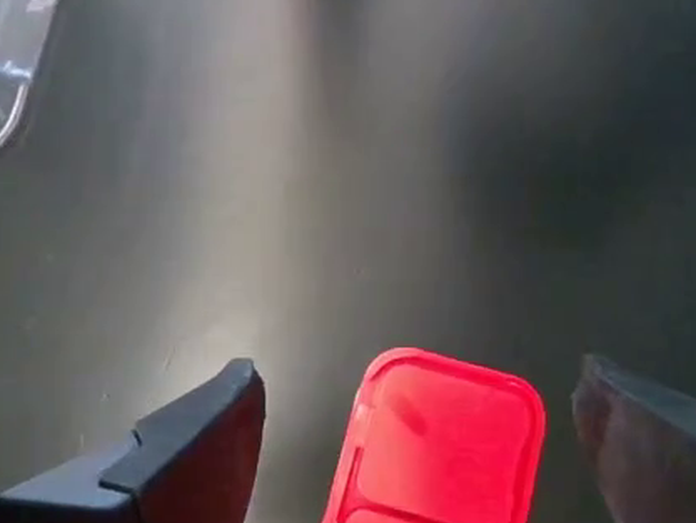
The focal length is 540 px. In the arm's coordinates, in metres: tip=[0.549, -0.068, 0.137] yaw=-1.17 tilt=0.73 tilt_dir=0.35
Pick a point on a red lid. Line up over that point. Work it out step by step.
Red lid: pixel (434, 472)
Where the gripper would land: (405, 409)
Gap right in the picture ≈ 0.007 m
Gap up in the picture ≈ -0.015 m
Picture right, in the arm's axes = (cos(yaw), sin(yaw)) = (cos(-1.17), sin(-1.17)) = (0.390, -0.921)
Picture up, in the arm's axes = (-sin(yaw), cos(yaw)) = (0.921, 0.390)
Move = gap right · picture right + gap up · picture up = 0.007 · (0.390, -0.921) + (-0.015) · (0.921, 0.390) = (-0.011, -0.012) m
New position = tip + move = (0.549, -0.068) + (-0.011, -0.012) = (0.538, -0.080) m
Length of the move = √((-0.011)² + (-0.012)²) = 0.016 m
Lined up to begin with (within 0.02 m)? 0.016 < 0.02, so yes
